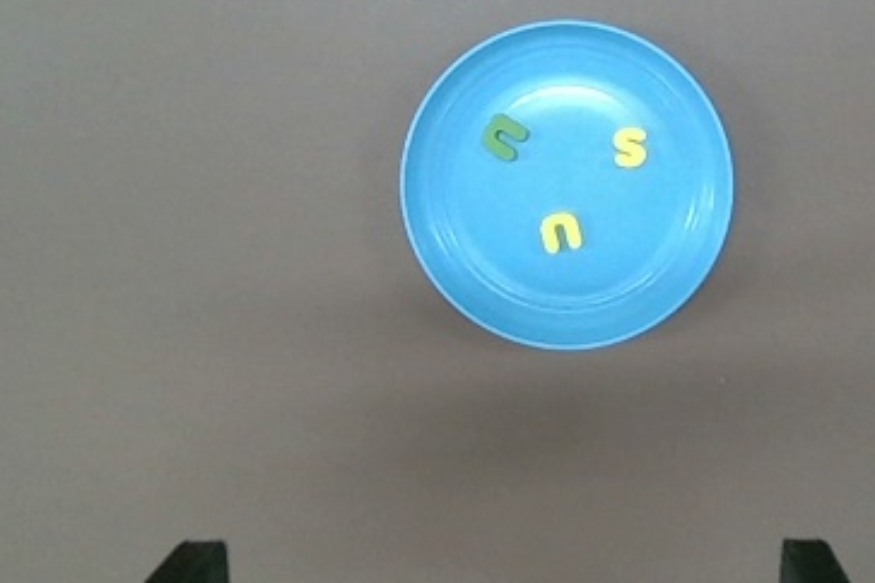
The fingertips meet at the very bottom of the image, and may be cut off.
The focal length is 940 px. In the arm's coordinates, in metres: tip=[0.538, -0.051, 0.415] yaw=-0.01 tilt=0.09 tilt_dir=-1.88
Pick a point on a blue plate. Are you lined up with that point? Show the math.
Blue plate: at (567, 174)
Spot straight below the gripper: (568, 192)
Gap right in the image ≈ 0.000 m
Gap up in the image ≈ 0.011 m
Image right, in the arm's axes = (cos(yaw), sin(yaw)) = (cos(-0.01), sin(-0.01)) = (1.000, -0.010)
Image up, in the arm's axes = (-sin(yaw), cos(yaw)) = (0.010, 1.000)
Move = gap right · image right + gap up · image up = 0.000 · (1.000, -0.010) + 0.011 · (0.010, 1.000) = (0.000, 0.011) m
Goal = tip + move = (0.538, -0.051) + (0.000, 0.011) = (0.538, -0.040) m
Distance to move = √(0.000² + 0.011²) = 0.011 m
Lined up (within 0.02 m)? 0.011 < 0.02, so yes
